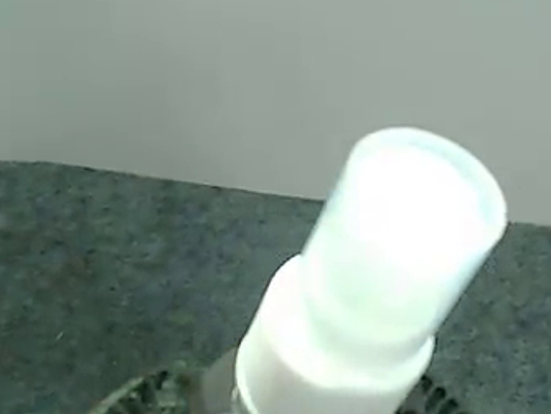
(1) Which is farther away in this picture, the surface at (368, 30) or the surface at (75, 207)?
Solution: the surface at (75, 207)
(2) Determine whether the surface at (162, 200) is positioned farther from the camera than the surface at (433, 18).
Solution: yes
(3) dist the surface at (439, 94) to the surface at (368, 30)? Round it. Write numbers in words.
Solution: four centimetres
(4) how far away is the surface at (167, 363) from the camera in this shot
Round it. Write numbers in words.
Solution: twenty-four centimetres
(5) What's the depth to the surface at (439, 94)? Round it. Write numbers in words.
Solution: twenty-six centimetres
